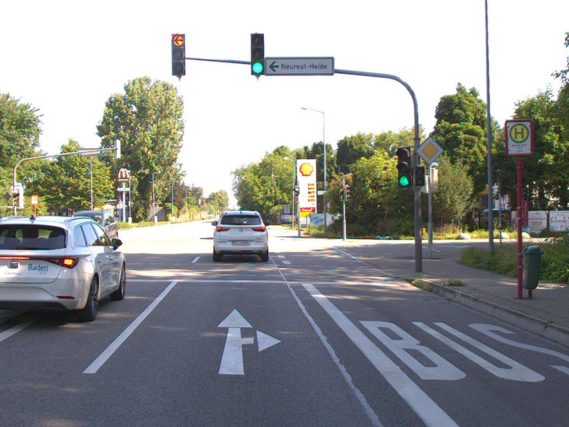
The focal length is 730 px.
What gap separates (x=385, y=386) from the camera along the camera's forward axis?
22.2ft

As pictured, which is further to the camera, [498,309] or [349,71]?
[349,71]

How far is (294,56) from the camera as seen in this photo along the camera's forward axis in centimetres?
2088

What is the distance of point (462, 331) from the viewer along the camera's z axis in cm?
1014

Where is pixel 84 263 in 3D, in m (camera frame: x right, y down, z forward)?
(-2.74, 0.66, 9.93)

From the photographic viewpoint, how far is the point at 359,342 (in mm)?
9012

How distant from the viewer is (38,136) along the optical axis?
249 feet

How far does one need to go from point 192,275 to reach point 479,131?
121 feet

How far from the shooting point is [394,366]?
762 cm

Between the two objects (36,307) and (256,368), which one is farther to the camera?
(36,307)

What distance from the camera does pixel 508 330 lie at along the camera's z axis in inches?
408

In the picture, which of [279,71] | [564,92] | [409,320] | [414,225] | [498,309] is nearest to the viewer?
[409,320]

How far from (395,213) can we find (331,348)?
3916cm

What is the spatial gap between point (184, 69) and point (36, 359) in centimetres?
1401

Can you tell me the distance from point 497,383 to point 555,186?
45.5 metres

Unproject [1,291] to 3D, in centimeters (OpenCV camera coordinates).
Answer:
(-366, 96, 932)

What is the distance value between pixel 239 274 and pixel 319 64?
6.46 meters

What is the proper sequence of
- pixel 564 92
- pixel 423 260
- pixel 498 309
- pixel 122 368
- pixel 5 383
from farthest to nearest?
1. pixel 564 92
2. pixel 423 260
3. pixel 498 309
4. pixel 122 368
5. pixel 5 383

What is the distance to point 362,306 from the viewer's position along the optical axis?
12570 mm

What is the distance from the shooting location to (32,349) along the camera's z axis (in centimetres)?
805

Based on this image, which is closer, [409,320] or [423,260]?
[409,320]

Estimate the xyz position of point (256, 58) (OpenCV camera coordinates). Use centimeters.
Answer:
(-81, -418, 2066)

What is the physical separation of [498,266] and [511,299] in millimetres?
9308
